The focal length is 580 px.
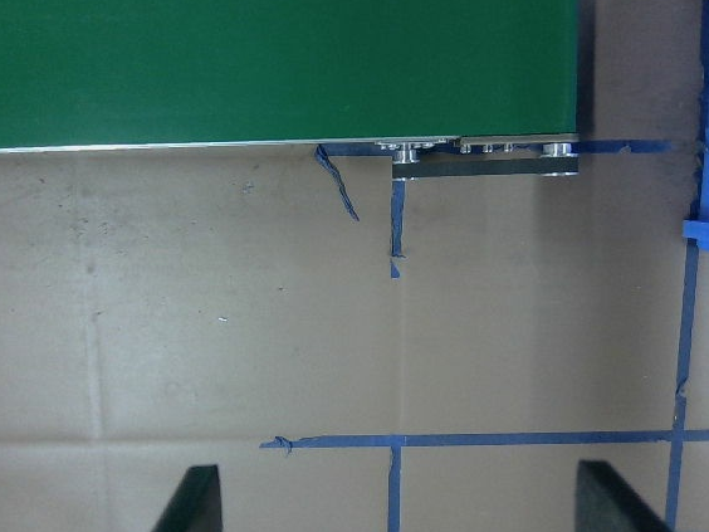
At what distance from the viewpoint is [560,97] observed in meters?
0.38

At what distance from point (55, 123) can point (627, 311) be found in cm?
44.7

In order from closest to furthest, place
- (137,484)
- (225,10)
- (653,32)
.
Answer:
(225,10), (653,32), (137,484)

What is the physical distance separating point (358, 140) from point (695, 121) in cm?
27.3

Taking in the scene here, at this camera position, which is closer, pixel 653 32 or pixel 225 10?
pixel 225 10

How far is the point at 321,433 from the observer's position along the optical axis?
0.49 meters

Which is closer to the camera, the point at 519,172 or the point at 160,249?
the point at 519,172

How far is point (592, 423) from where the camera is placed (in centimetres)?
48.8

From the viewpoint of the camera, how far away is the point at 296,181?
0.46 meters

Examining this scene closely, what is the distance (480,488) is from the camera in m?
0.49

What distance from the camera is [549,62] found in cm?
38.1

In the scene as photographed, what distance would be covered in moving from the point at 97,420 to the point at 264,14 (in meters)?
0.34

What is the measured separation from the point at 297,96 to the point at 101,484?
360 mm

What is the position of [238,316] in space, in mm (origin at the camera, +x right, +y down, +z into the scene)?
(-94, 41, 472)

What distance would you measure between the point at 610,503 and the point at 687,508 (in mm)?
467

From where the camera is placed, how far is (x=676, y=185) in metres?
0.46

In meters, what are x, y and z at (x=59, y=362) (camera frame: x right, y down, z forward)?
(-0.240, 0.079, 0.475)

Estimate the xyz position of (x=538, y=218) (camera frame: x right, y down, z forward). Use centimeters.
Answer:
(14.6, -3.8, 46.3)

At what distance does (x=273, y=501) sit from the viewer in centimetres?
49.4

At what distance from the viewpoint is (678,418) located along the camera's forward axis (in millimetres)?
489

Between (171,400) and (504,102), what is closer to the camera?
(504,102)

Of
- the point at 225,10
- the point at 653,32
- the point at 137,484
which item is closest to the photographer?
the point at 225,10

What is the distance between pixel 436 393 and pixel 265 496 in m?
0.17
